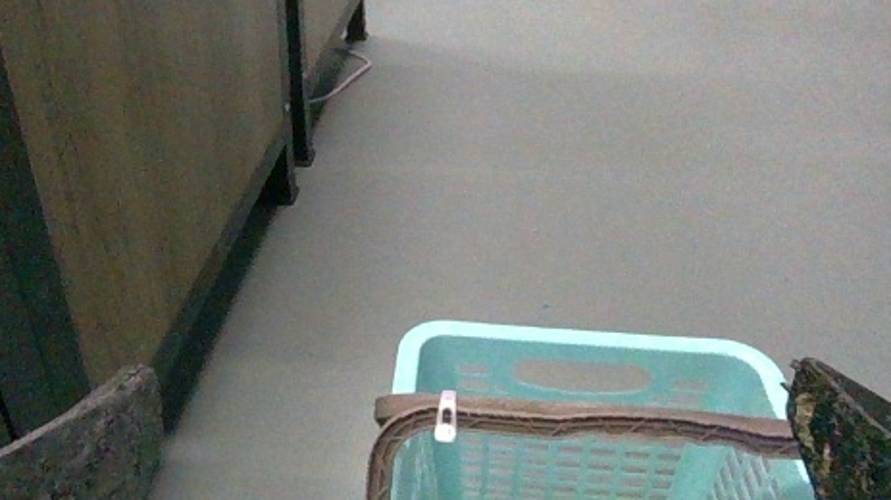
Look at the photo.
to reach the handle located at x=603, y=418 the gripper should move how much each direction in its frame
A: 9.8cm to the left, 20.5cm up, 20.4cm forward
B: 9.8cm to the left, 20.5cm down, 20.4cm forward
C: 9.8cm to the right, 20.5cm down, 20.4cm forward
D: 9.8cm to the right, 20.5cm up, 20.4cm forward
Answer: C: 9.8cm to the right, 20.5cm down, 20.4cm forward
